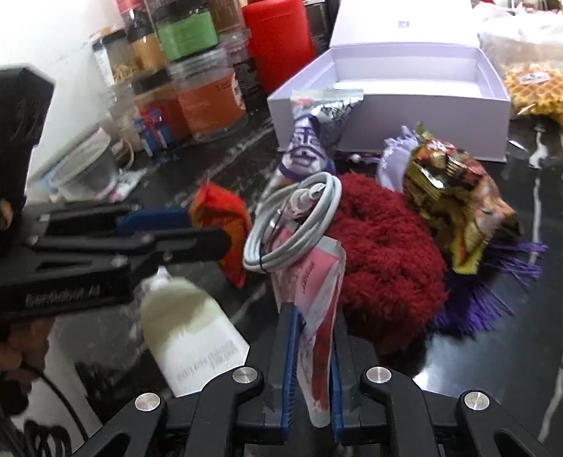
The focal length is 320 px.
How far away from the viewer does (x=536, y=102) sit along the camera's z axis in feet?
0.78

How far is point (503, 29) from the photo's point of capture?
273 millimetres

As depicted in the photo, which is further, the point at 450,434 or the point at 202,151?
the point at 202,151

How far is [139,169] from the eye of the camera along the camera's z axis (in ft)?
1.28

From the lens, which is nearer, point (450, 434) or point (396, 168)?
point (450, 434)

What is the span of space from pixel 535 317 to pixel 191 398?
16.7 cm

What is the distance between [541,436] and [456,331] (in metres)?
0.07

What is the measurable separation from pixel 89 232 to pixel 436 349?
0.21m

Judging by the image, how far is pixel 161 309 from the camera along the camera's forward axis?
17.3 cm

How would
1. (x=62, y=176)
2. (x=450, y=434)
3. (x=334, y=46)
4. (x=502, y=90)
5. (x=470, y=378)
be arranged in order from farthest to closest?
(x=334, y=46)
(x=62, y=176)
(x=502, y=90)
(x=470, y=378)
(x=450, y=434)

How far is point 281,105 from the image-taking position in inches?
11.23

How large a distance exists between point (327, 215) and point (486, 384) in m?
0.11

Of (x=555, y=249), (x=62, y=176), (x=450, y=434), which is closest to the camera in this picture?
(x=450, y=434)

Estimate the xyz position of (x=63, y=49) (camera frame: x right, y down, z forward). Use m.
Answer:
(-0.339, -0.266, 0.344)

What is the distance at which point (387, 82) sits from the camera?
1.317 ft

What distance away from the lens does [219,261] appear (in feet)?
0.62

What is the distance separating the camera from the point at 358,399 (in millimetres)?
71

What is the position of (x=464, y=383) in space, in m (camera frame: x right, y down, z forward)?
(0.083, 0.073, 0.119)

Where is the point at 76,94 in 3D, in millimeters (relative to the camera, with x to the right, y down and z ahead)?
(-322, -204, 389)

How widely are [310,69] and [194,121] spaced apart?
6.22 inches

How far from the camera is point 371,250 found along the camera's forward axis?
131 mm

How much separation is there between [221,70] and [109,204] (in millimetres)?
235

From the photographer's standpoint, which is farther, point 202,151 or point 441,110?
point 202,151
